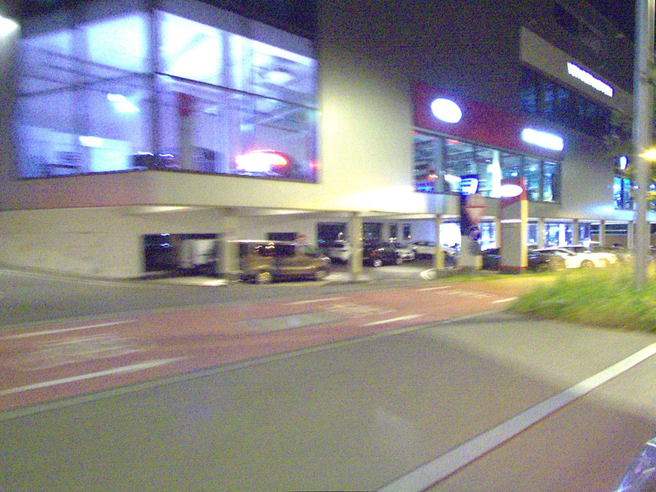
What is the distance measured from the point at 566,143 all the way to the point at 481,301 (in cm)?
2601

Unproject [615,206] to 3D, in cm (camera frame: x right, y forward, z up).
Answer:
(2586, 3626, 341)

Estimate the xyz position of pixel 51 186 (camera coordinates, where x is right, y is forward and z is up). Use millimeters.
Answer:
(-9380, 13889, 1947)

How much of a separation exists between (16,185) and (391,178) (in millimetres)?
14650

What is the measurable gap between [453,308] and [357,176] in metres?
10.0

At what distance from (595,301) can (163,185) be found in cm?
1161

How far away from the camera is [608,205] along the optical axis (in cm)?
3520

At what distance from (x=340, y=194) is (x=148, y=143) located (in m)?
7.46

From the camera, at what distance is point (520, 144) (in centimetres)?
2532

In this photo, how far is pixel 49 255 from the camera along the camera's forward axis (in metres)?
19.6

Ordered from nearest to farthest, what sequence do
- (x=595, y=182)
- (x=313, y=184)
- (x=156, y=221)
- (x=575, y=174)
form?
1. (x=313, y=184)
2. (x=156, y=221)
3. (x=575, y=174)
4. (x=595, y=182)

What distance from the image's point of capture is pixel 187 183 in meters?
13.0

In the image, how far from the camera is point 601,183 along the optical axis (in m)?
34.2

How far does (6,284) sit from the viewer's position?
1048cm

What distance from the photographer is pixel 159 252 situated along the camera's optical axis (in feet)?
87.7

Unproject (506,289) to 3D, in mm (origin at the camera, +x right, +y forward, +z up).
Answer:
(5153, 11669, -1197)

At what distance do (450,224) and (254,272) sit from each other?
3121 centimetres

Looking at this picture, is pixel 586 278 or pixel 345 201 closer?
pixel 586 278

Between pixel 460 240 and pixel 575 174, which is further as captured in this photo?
pixel 575 174

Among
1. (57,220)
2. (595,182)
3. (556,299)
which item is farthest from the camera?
(595,182)

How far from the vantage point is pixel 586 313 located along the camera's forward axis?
308 inches

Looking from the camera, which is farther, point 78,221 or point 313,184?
point 78,221

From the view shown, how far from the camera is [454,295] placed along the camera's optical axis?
10097mm
